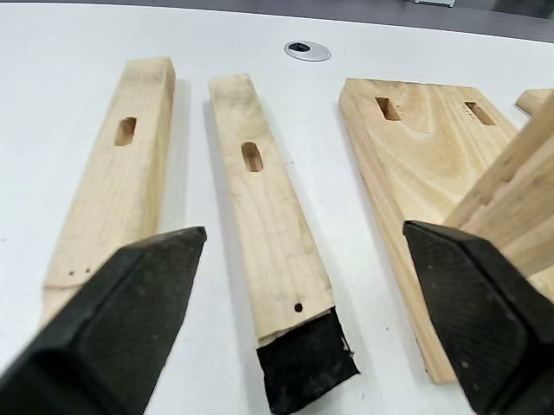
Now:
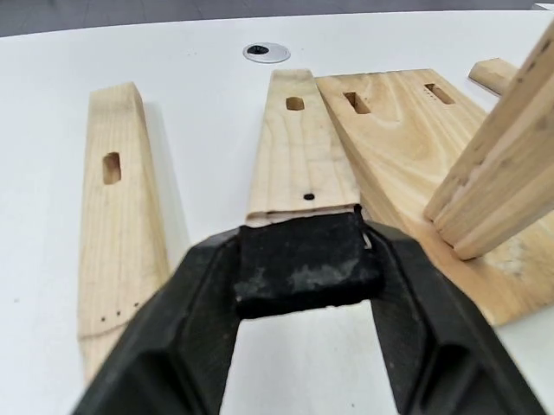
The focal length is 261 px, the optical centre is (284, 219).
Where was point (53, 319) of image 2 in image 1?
[31, 263]
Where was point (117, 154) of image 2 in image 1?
[135, 119]
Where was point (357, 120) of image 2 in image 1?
[384, 126]
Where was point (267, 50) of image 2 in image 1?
[308, 48]
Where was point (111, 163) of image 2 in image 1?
[127, 127]
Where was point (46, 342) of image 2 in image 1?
[18, 284]
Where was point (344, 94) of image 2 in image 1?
[376, 99]
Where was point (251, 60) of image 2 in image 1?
[290, 55]
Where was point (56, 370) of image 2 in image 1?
[19, 313]
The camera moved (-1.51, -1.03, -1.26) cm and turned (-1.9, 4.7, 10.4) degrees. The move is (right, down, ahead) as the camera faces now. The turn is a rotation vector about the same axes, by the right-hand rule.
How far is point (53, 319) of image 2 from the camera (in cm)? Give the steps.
Same point in image 1: (31, 263)
Lens distortion: small
With the camera's turn undone = (31, 263) rotated by (1.9, -4.7, -10.4) degrees = (1, 308)
Shift in x = 1 - 53 = -52 px
Pixels from centre = 1 - 284 = -283 px
Depth = (focal length * move right - pixels from centre * move ahead) / shift = (261 * (-1.51) - (-283) * (-1.26)) / (-52) = (-394.11 - 356.58) / (-52) = -750.69 / (-52) = 14.4 cm
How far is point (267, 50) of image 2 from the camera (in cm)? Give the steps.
Same point in image 1: (308, 48)
Lens distortion: small
With the camera's turn undone = (308, 48) rotated by (1.9, -4.7, -10.4) degrees = (254, 36)
Shift in y = 36 - 50 = -14 px
Pixels from centre = 36 - 219 = -183 px
Depth = (focal length * move down - pixels from centre * move ahead) / shift = (261 * (-1.03) - (-183) * (-1.26)) / (-14) = (-268.83 - 230.58) / (-14) = -499.41 / (-14) = 35.7 cm
